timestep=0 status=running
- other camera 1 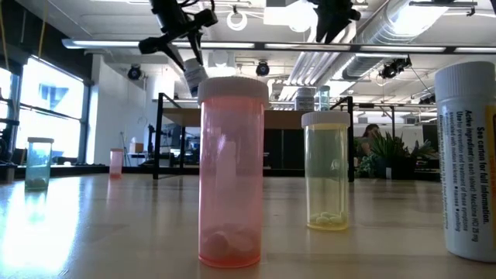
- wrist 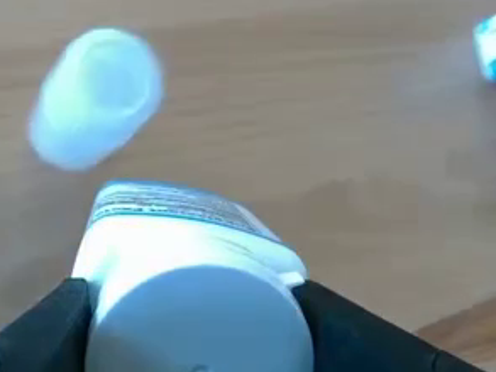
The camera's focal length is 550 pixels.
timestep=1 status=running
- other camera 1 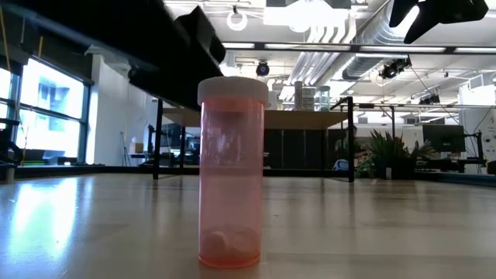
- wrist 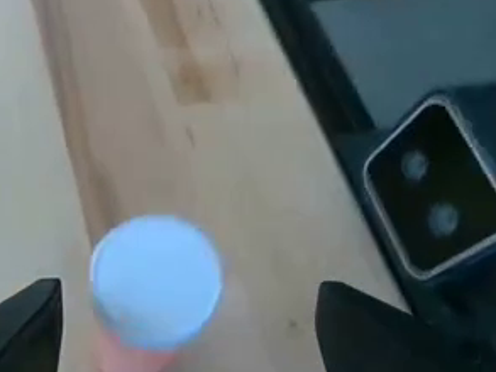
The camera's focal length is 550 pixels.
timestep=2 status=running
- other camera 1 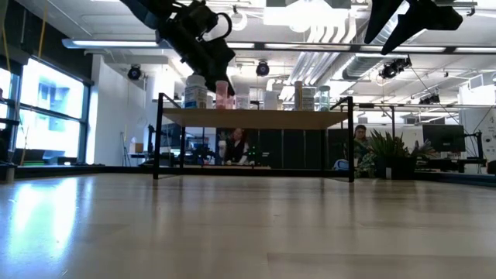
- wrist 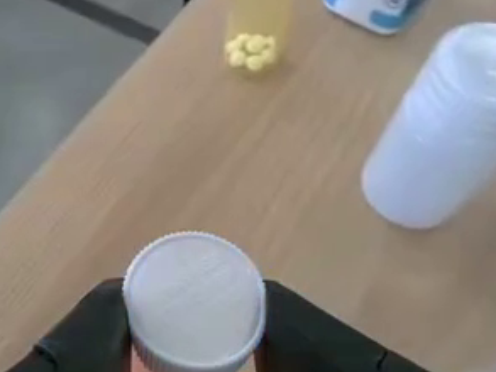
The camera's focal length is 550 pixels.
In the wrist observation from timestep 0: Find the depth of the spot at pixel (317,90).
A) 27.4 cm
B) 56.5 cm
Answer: A
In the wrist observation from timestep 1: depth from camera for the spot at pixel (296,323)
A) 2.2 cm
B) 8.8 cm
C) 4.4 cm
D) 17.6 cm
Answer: D
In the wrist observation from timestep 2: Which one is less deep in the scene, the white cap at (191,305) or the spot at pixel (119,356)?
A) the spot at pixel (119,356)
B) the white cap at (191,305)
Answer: A
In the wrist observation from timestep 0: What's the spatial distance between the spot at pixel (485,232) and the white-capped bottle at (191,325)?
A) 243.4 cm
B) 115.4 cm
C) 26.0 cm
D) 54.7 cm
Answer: C
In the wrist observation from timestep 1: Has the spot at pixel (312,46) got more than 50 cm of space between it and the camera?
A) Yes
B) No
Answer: B
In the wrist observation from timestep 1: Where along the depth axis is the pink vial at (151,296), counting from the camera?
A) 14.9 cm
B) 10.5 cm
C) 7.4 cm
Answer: B
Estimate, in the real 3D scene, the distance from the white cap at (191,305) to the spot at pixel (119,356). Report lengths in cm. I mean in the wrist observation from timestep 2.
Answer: 2.7 cm.
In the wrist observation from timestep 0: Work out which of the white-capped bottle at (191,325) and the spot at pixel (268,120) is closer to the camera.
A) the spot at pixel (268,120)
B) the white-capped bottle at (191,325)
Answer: B
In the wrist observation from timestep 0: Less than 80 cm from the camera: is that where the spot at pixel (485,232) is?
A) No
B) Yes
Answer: B
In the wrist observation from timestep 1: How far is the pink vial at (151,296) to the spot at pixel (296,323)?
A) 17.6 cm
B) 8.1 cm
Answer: B
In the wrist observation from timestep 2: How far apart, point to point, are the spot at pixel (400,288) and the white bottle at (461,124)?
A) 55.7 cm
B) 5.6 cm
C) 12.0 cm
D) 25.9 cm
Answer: B
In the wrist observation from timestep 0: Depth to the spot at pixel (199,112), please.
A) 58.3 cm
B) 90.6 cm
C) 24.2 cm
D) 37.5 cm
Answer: C
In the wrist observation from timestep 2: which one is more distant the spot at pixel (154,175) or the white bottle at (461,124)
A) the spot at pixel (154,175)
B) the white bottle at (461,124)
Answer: A
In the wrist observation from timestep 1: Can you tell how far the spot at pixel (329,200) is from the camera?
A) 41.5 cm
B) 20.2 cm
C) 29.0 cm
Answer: B
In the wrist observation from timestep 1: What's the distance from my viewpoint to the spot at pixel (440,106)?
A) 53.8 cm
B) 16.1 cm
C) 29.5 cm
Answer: B
